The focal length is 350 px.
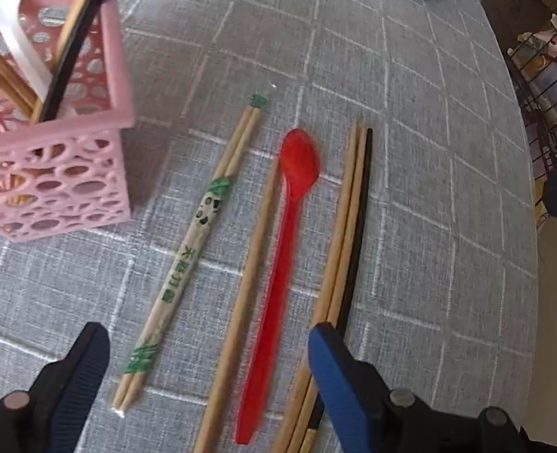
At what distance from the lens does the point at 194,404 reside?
0.160 m

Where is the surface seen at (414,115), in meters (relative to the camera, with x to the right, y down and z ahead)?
(0.118, -0.092, 0.273)

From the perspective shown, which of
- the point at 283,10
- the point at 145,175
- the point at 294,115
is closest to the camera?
the point at 145,175

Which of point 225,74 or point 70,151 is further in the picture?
point 225,74

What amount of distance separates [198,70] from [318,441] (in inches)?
9.49

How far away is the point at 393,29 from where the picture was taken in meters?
0.306

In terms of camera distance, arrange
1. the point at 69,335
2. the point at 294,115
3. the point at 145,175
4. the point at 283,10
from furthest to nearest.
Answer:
the point at 283,10, the point at 294,115, the point at 145,175, the point at 69,335

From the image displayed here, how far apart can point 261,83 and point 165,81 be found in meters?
0.065

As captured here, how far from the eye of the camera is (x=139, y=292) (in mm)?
166

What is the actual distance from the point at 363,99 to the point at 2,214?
24.9 cm

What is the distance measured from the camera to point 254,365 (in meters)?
0.173

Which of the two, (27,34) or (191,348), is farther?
(191,348)

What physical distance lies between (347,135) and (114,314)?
0.187 meters

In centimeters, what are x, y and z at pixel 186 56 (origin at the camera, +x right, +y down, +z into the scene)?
(-5.8, -11.7, 21.5)

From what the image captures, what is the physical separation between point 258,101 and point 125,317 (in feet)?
0.492

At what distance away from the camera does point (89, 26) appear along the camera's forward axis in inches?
3.91

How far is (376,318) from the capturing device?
20.7 cm

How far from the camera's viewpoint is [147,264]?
0.562 feet

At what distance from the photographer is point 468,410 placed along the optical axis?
0.704 ft

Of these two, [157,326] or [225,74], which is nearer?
[157,326]

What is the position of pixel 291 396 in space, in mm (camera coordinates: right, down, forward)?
(10, 91, 175)

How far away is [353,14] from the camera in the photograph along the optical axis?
0.291m

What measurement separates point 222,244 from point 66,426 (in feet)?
0.432
